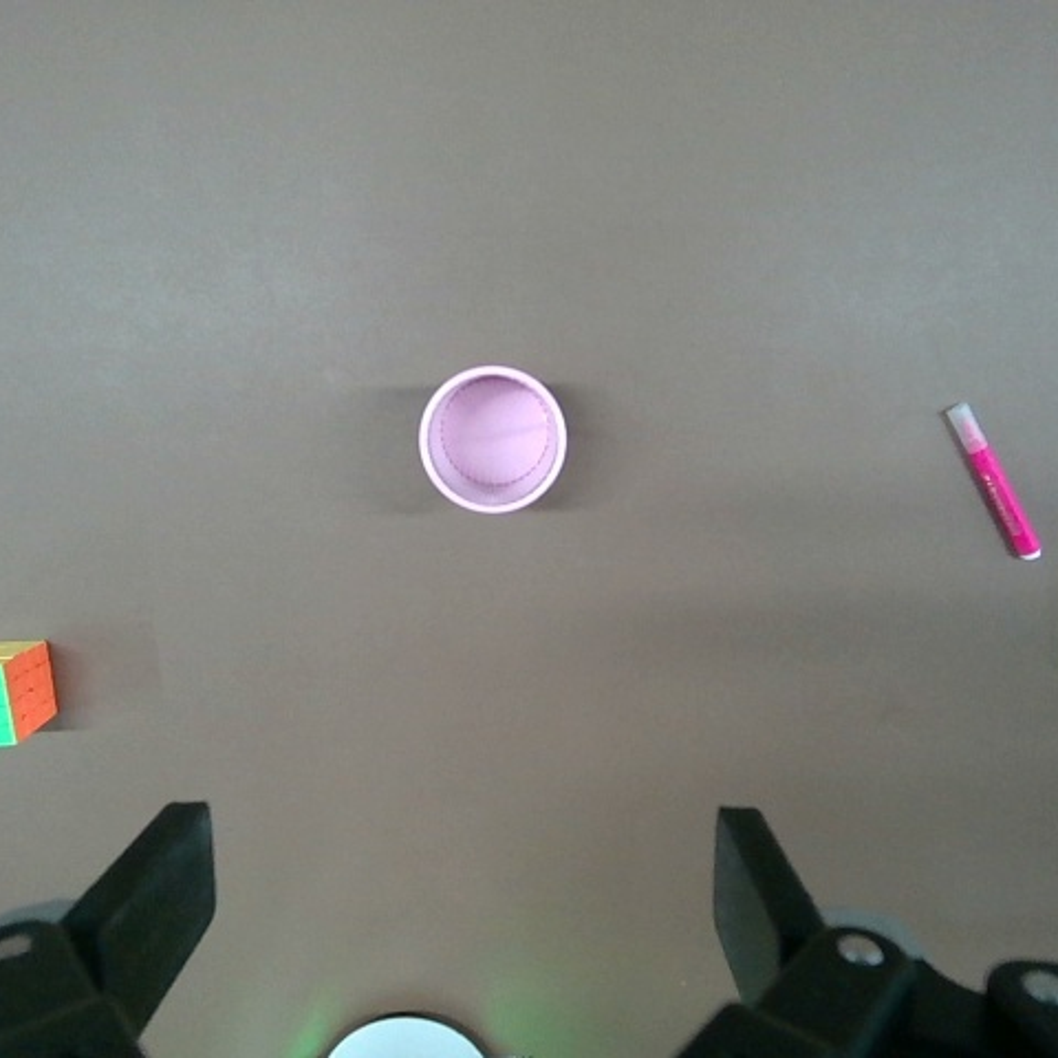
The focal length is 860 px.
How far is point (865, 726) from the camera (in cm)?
66.4
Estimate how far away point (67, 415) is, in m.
0.614
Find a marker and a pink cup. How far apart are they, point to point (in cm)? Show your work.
Marker: pixel (988, 472), depth ≈ 62.8 cm
Pink cup: pixel (494, 424), depth ≈ 61.2 cm
Difference in the image plane ≈ 36.6 cm
Depth difference = 62.8 - 61.2 = 1.6 cm
Distance = √(difference in the image plane² + depth difference²) = √(36.6² + 1.6²) = 36.6 cm
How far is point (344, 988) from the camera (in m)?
0.700
